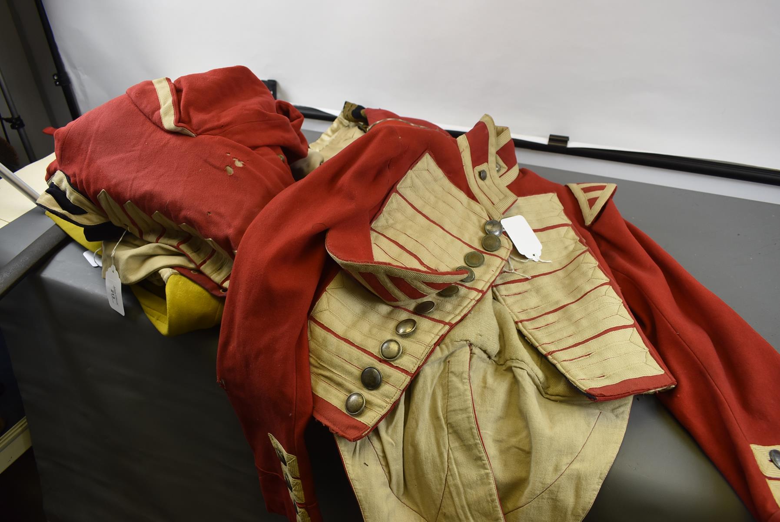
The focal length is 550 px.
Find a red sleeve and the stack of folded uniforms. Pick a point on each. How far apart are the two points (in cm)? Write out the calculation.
Red sleeve: pixel (289, 299), depth ≈ 67.4 cm
Stack of folded uniforms: pixel (175, 185), depth ≈ 73.5 cm
Offset across the image ≈ 22.0 cm
Depth offset = 73.5 − 67.4 = 6.1 cm
Distance = √(offset across the image² + depth offset²) = √(22.0² + 6.1²) = 22.8 cm
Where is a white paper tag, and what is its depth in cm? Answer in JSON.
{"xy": [114, 289], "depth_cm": 83.9}
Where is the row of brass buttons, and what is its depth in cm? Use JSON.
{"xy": [421, 308], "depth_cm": 71.7}
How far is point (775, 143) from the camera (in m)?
1.131
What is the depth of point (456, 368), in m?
0.693
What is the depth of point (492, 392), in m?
0.694
